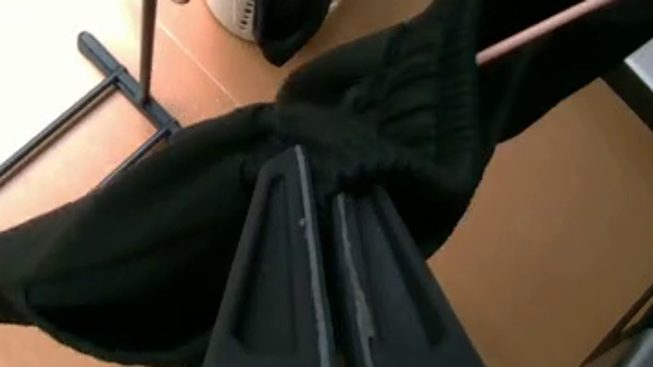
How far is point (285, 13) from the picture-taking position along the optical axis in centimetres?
110.8

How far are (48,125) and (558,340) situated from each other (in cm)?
125.0

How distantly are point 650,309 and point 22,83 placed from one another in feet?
3.904

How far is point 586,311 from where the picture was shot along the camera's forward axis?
1496mm

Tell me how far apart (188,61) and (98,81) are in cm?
20.4

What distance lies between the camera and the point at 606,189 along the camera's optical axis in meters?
1.603

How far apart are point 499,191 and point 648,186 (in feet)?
1.442

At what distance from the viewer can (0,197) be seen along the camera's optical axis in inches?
45.20

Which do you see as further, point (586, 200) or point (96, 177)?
point (586, 200)

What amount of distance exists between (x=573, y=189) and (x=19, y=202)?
4.296ft

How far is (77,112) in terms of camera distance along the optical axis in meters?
1.227

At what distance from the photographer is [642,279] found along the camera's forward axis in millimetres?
1568

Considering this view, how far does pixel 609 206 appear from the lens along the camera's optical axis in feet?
5.232

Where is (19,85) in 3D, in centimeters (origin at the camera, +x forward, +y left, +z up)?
(121.1, 64.9, 20.8)

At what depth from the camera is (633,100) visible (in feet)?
5.423

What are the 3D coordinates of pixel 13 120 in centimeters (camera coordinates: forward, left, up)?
(119.0, 65.0, 13.2)

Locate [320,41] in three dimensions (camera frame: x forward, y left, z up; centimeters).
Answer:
(145.6, 1.9, 34.3)

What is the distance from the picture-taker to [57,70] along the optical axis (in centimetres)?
124.2
